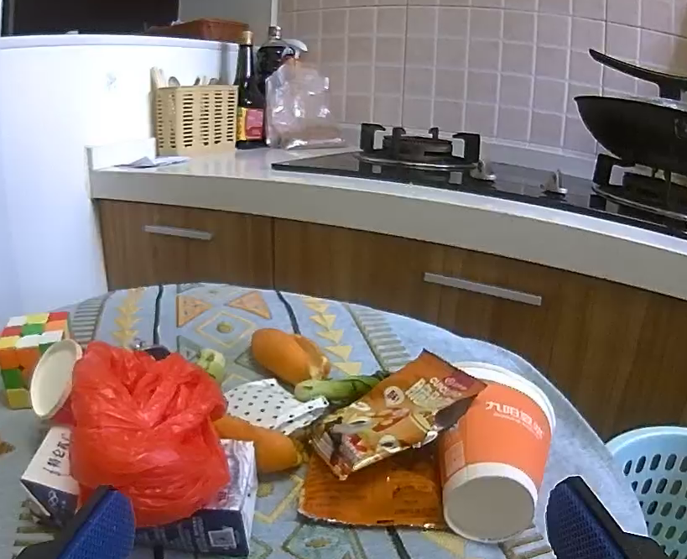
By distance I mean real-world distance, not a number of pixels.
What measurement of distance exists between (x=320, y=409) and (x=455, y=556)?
126mm

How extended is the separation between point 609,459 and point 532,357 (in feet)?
0.877

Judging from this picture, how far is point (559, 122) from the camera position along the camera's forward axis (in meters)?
1.003

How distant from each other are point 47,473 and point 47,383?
0.222ft

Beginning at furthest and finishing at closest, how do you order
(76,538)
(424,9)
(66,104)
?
1. (424,9)
2. (66,104)
3. (76,538)

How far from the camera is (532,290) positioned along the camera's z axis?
56.5 cm

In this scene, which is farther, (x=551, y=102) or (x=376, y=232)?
(x=551, y=102)

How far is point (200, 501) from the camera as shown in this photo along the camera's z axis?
0.207 metres

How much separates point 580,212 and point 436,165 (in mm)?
283

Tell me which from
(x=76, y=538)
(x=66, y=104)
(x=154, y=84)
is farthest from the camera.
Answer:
(x=154, y=84)

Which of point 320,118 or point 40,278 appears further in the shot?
point 320,118

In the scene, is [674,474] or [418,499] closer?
[418,499]

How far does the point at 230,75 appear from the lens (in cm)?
108.9

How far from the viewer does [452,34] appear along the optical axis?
105.3cm

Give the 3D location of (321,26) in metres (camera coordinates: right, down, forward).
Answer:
(-0.054, -0.637, 1.183)

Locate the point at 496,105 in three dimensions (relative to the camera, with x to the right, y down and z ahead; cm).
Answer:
(33.1, -38.9, 105.7)

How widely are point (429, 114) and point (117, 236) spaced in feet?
2.363

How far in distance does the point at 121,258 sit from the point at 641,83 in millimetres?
1083

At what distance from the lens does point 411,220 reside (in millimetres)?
600

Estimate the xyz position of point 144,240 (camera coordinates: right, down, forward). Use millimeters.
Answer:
(-337, -72, 832)

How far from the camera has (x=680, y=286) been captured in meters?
0.468

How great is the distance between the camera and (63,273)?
2.702 feet

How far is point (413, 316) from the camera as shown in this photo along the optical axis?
649mm
